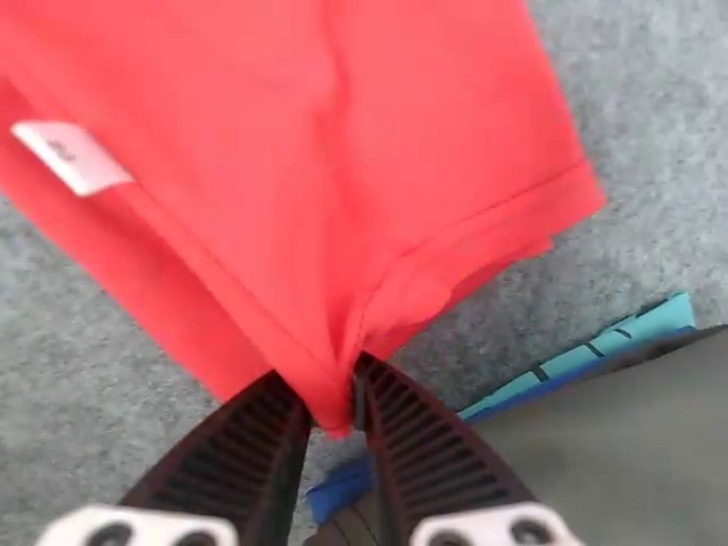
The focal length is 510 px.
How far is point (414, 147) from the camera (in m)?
0.164
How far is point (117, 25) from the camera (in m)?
0.135
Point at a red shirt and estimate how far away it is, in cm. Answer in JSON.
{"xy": [284, 171], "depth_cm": 15.1}
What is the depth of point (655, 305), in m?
0.223
